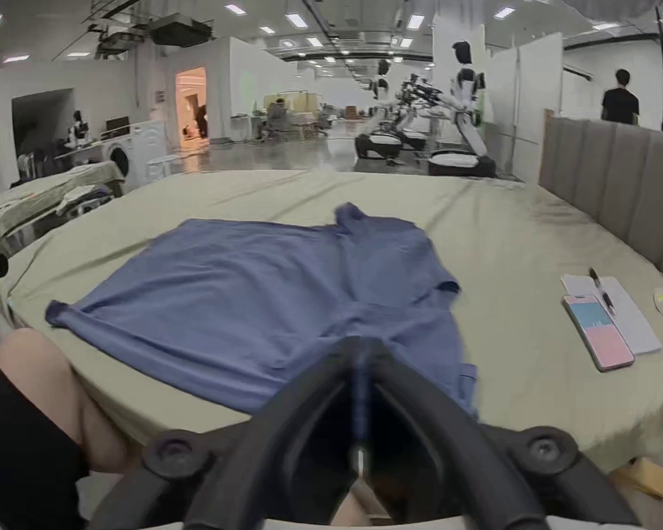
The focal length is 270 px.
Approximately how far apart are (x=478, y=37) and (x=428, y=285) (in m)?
4.103

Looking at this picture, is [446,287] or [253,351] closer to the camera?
[253,351]

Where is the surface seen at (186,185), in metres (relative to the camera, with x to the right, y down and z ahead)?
(-0.678, -0.345, 1.096)

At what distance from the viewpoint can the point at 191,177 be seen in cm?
123.1

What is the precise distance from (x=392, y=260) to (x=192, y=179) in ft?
3.691

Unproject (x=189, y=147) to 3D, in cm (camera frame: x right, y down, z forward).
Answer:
(-419.3, -323.1, 661.8)

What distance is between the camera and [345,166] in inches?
145.08

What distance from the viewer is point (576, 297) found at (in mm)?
338

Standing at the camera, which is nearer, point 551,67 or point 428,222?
point 428,222

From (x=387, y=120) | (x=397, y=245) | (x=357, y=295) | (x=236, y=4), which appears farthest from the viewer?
(x=236, y=4)

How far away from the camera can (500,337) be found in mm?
312

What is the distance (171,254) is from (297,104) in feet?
25.713

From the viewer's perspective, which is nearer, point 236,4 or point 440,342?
point 440,342

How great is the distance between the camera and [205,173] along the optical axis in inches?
50.90

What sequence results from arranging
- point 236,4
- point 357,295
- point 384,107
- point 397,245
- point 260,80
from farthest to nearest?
point 260,80 → point 236,4 → point 384,107 → point 397,245 → point 357,295

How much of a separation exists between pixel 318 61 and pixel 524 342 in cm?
877.7

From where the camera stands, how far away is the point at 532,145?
228.5cm

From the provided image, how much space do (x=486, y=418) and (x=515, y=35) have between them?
383.80 inches

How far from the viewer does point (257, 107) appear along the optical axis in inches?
286.09

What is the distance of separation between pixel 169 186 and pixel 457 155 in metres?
2.599

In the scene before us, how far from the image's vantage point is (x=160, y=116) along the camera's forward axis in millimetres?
6262

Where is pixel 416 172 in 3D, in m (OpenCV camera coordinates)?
(1.101, -1.195, 3.225)

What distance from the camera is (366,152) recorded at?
3885 mm
